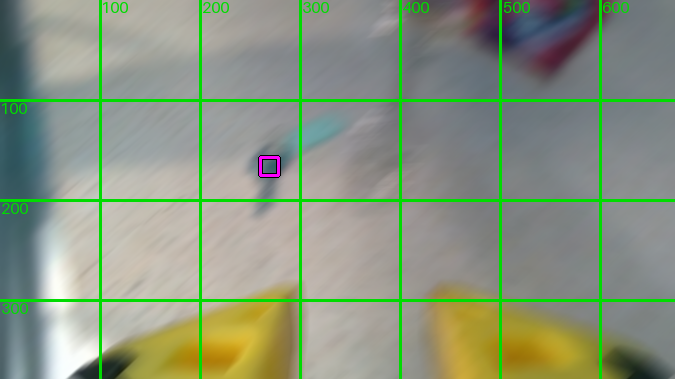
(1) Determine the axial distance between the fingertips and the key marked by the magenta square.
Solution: 19.7 cm
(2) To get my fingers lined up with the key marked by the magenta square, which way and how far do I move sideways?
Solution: left 6.3 cm
